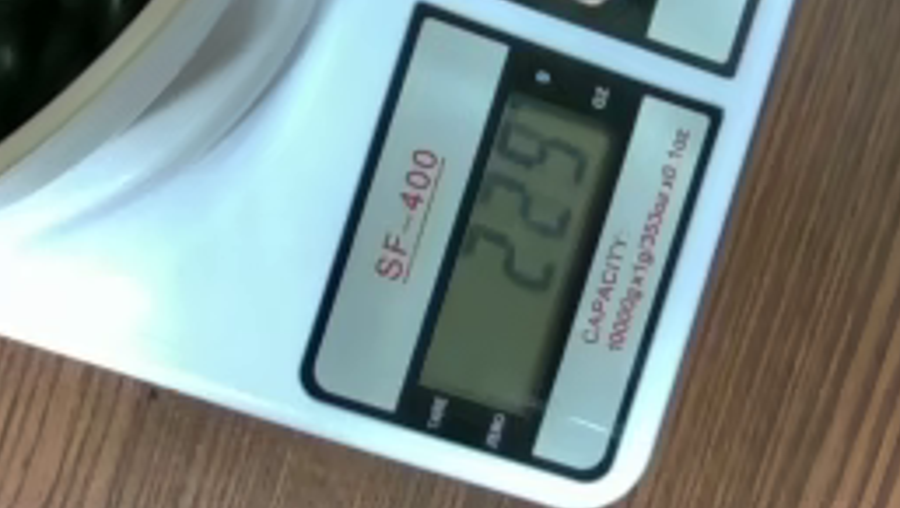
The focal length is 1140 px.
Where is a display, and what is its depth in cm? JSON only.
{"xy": [492, 345], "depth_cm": 19.1}
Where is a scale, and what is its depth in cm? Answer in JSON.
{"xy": [383, 239], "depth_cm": 18.8}
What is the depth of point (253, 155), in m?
0.19
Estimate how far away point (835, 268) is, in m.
0.21
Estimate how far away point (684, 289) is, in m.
0.19
